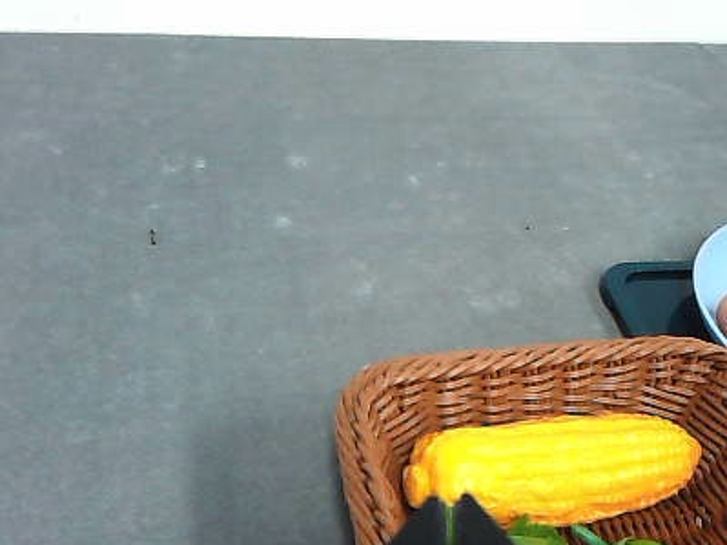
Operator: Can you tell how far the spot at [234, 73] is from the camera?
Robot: About 69.6 centimetres from the camera.
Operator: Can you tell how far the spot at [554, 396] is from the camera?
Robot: About 37.2 centimetres from the camera.
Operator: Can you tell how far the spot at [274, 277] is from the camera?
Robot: About 49.9 centimetres from the camera.
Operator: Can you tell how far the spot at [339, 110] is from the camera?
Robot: About 66.4 centimetres from the camera.
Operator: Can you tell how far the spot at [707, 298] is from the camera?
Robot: About 47.8 centimetres from the camera.
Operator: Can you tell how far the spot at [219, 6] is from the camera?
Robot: About 73.7 centimetres from the camera.
